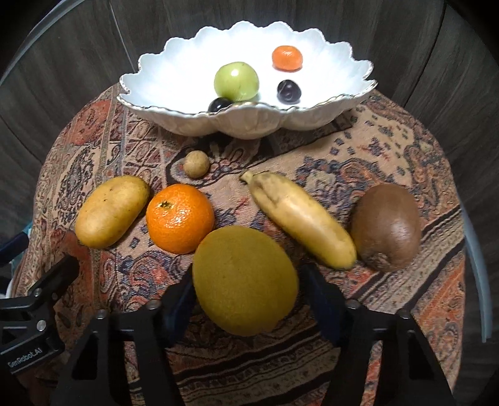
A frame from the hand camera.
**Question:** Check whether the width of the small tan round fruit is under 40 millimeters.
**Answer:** yes

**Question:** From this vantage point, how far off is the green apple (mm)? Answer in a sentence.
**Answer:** That's 152 millimeters.

